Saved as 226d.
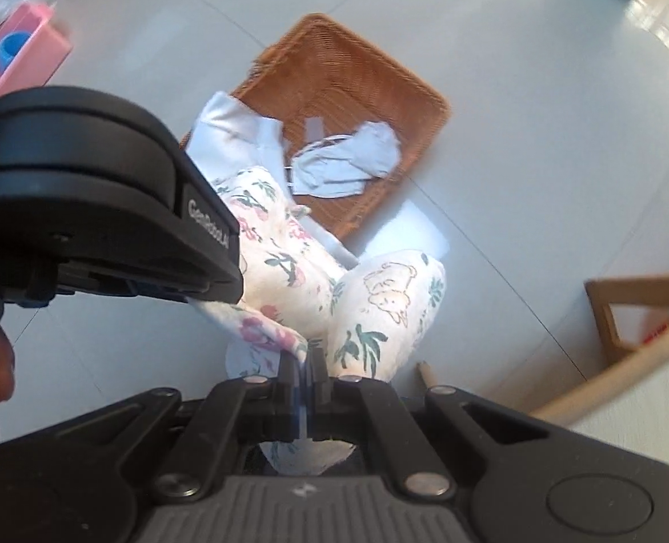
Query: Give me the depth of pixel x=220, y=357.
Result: 80.1 cm
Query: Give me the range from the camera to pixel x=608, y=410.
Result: 28.4 cm
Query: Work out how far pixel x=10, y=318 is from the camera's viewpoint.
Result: 87.0 cm
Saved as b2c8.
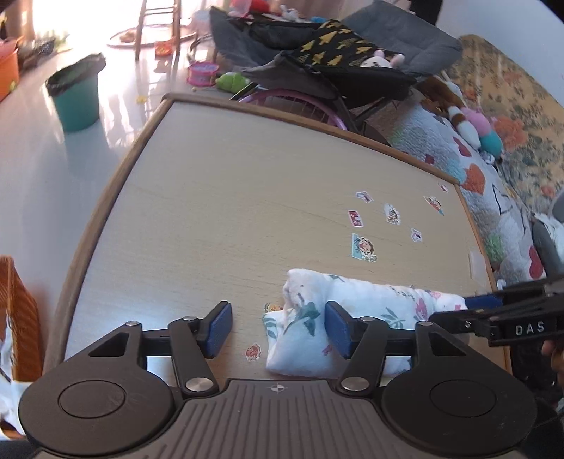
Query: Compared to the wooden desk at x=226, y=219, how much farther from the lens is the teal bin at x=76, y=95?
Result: 45.3 cm
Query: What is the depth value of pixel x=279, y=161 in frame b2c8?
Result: 28.2 cm
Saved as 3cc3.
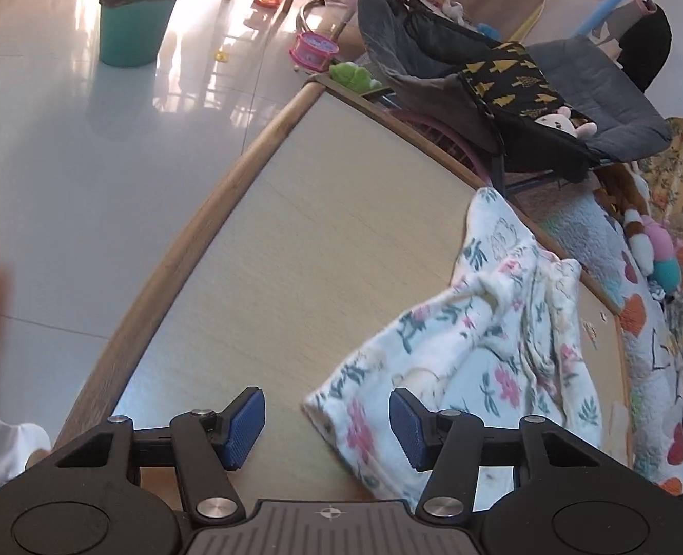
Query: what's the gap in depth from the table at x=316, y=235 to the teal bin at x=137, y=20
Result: 50.2 cm
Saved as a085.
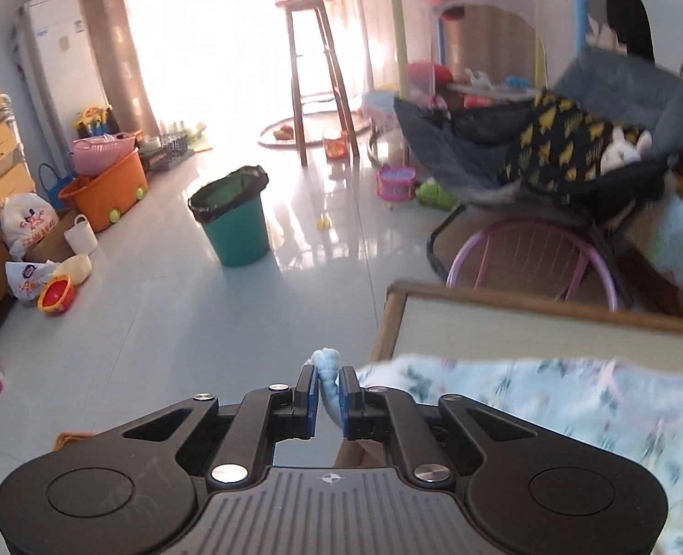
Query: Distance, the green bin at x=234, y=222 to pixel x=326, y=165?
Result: 84.5 cm
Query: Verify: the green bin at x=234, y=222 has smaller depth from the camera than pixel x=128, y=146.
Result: yes
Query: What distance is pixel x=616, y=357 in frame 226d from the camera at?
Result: 69.6 cm
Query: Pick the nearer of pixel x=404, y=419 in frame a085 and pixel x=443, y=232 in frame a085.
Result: pixel x=404, y=419 in frame a085
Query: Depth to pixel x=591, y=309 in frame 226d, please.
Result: 72.6 cm
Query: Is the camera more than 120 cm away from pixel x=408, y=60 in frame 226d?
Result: no
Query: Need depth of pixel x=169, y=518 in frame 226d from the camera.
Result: 4.7 cm
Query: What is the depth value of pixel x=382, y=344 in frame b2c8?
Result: 7.9 cm
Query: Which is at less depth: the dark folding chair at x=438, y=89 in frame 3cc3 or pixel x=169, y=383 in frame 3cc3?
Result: pixel x=169, y=383 in frame 3cc3
